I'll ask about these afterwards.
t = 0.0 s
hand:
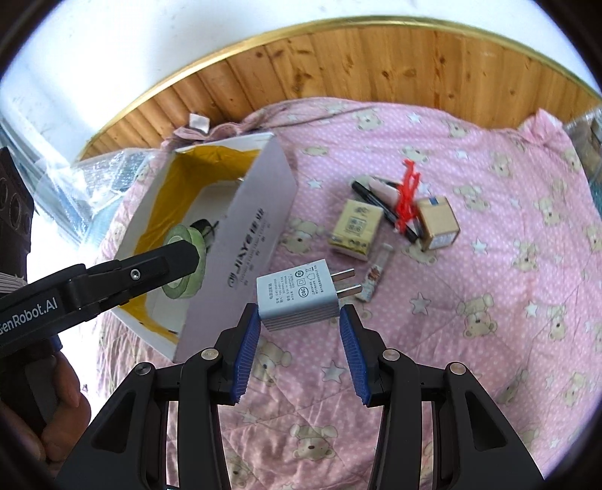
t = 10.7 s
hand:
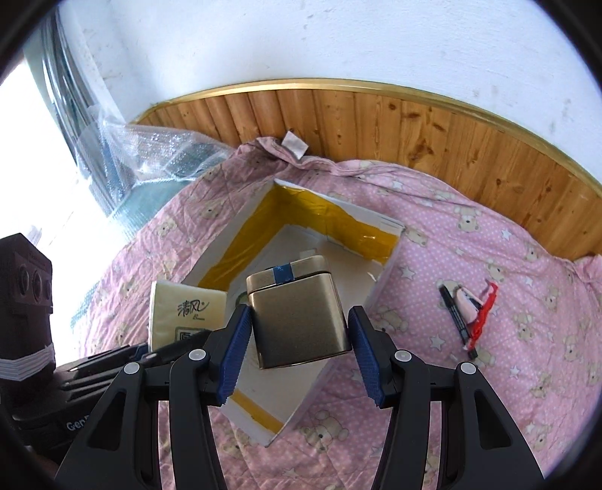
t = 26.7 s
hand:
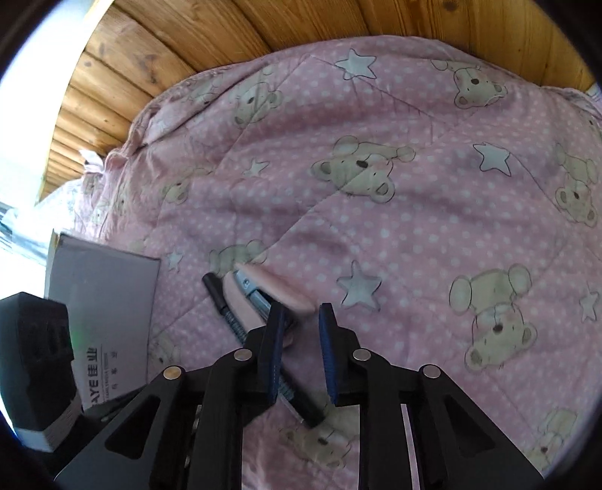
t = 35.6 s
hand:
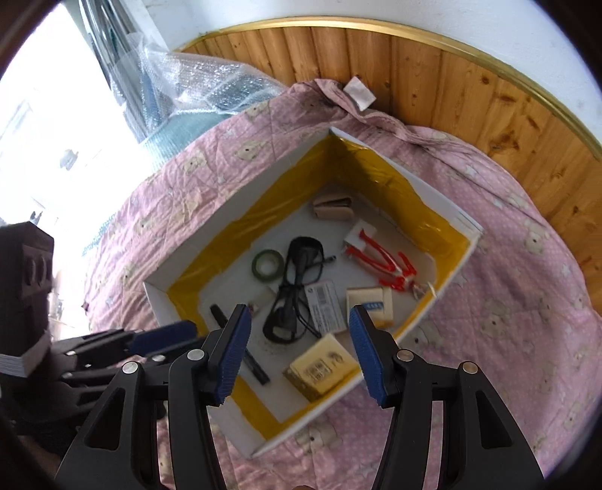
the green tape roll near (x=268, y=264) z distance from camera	32.6 cm
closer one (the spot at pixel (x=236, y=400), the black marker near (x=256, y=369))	the spot at pixel (x=236, y=400)
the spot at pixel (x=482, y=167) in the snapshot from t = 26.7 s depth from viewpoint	10.2 cm
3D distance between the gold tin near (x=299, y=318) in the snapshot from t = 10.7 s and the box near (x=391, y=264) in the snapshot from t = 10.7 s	20.0 cm
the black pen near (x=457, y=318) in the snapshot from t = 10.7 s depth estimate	28.8 cm
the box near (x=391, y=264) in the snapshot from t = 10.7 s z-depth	27.1 cm
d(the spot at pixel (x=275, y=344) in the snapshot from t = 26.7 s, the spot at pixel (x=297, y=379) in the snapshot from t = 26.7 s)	6.4 cm
